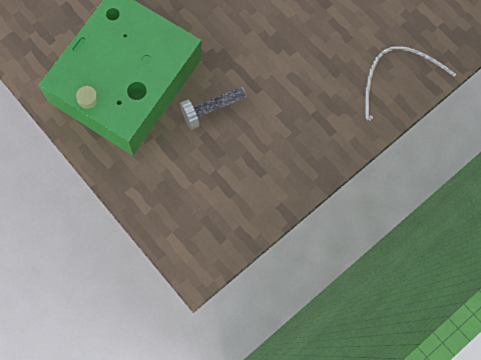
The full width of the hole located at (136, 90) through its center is 31 mm.
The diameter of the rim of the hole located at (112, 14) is 23 mm.
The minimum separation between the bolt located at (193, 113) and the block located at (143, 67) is 19 mm.
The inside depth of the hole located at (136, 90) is 38 mm.
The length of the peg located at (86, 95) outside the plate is 16 mm.
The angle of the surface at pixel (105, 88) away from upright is 90 degrees.
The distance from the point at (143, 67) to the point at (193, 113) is 108 mm.
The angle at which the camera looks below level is 75 degrees.
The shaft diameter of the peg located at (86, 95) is 31 mm.
